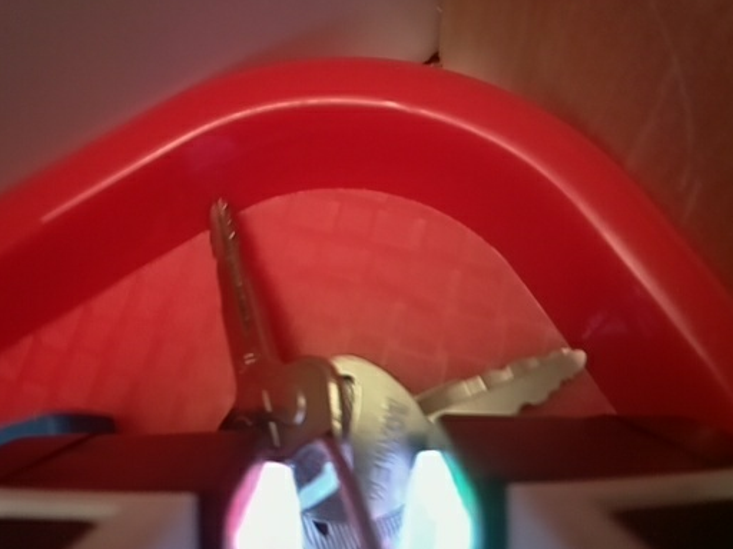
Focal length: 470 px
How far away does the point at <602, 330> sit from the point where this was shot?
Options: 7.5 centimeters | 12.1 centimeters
7.5 centimeters
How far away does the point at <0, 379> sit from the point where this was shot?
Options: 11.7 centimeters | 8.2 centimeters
8.2 centimeters
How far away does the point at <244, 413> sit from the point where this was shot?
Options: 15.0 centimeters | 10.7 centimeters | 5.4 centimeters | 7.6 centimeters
7.6 centimeters
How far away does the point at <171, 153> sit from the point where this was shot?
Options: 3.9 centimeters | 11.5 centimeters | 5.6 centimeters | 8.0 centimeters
8.0 centimeters
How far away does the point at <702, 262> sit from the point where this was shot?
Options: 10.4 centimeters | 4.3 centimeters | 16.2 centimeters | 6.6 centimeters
6.6 centimeters
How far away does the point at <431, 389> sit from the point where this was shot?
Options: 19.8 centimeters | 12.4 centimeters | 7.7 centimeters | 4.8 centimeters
7.7 centimeters
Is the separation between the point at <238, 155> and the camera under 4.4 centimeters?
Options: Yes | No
No
